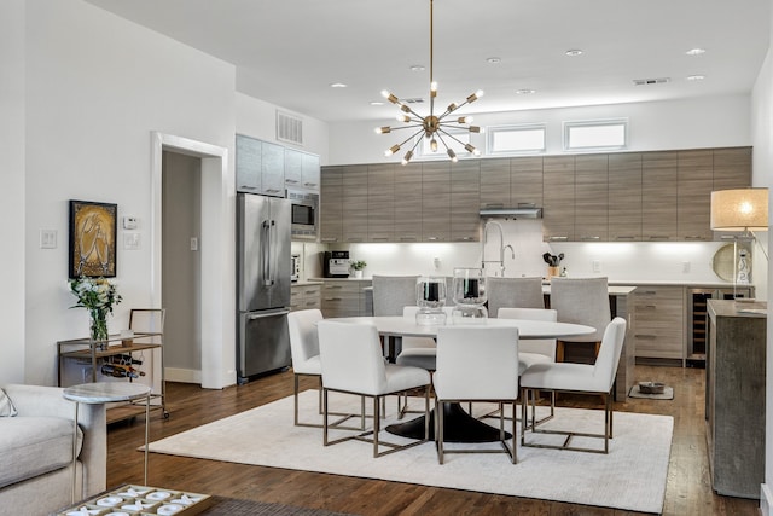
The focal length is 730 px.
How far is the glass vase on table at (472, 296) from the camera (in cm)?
482.4
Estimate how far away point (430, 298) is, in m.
4.809
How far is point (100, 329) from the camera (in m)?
4.715
